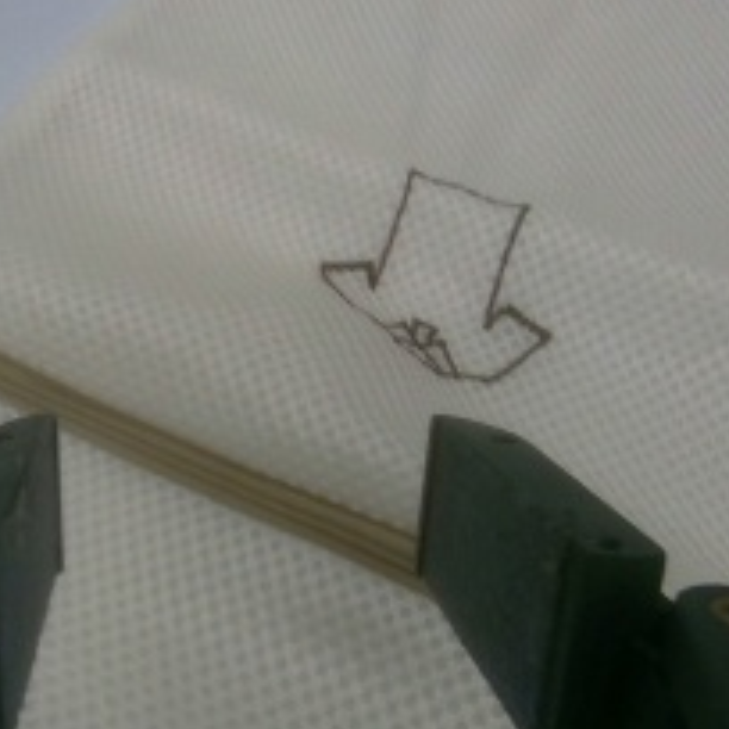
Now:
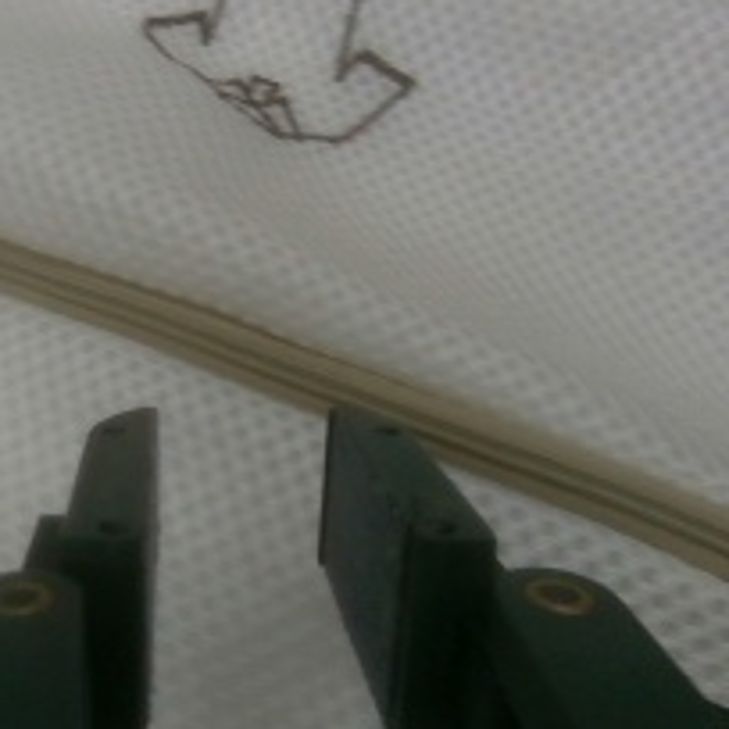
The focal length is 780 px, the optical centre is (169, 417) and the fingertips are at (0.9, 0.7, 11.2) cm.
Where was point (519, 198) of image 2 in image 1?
[646, 442]
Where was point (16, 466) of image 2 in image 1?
[174, 630]
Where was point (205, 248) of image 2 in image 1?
[362, 465]
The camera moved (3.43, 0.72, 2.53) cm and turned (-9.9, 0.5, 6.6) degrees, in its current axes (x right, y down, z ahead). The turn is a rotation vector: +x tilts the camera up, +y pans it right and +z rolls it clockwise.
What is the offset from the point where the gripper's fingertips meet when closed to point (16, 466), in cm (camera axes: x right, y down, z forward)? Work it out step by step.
Same point in image 1: (174, 630)
Lens distortion: small
Without the rotation = (174, 630) rotated by (9.9, -0.5, -6.6) degrees = (183, 489)
Parallax in x = 183 - 16 = 167 px
Pixels from centre = 183 - 169 = 14 px
Depth = (focal length · move right - pixels from centre · move ahead) / parallax = (780 · 3.43 - 14 · 2.53) / 167 = (2675.4 - 35.42) / 167 = 2639.98 / 167 = 15.8 cm
Right of the camera = (x - centre x) · depth / focal length = (16 - 169) · 15.8 / 780 = -3.1 cm
Down from the camera = (y - centre y) · depth / focal length = (466 - 417) · 15.8 / 780 = 1.0 cm
Offset = (right, down, depth) - fingertips = (-3.1, 1.0, 15.8) - (0.9, 0.7, 11.2) = (-4.0, 0.3, 4.6) cm
Between the fingers? no
